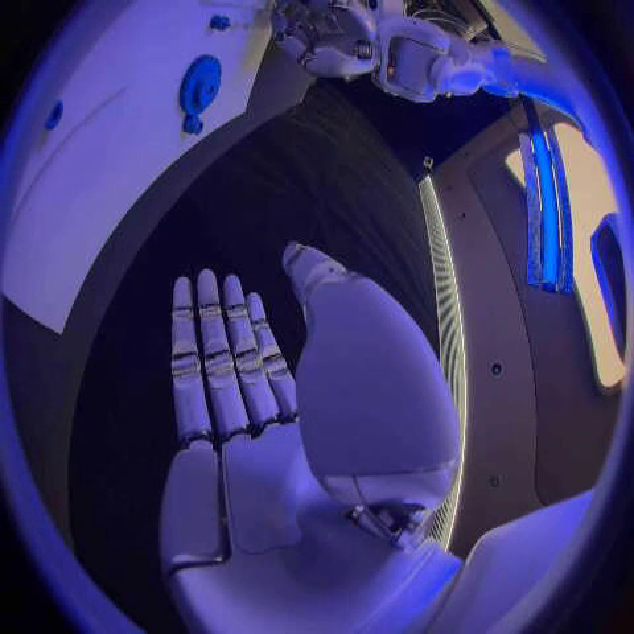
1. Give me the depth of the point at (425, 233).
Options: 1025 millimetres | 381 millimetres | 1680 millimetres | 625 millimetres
1680 millimetres
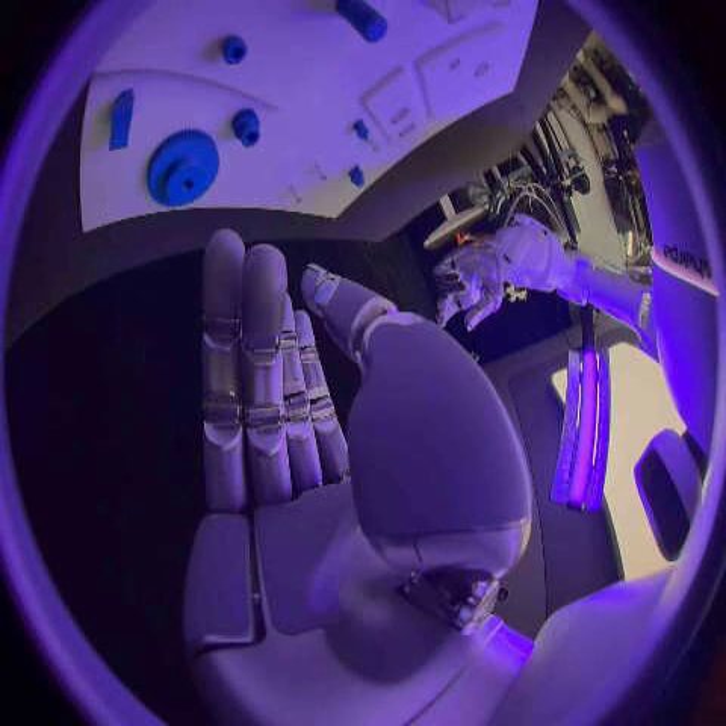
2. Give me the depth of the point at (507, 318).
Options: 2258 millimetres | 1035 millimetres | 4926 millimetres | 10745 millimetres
2258 millimetres
